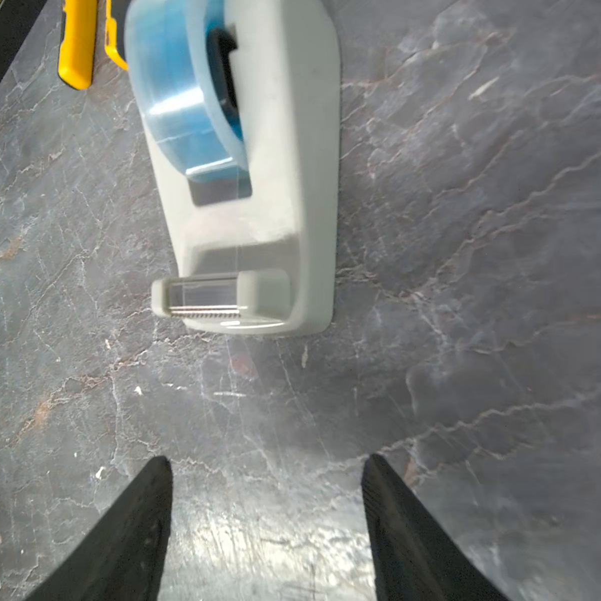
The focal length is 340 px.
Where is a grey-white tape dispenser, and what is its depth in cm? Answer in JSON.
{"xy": [279, 182], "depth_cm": 10.0}
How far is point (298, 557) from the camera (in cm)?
12.4
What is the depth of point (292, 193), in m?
0.10
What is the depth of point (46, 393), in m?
0.20
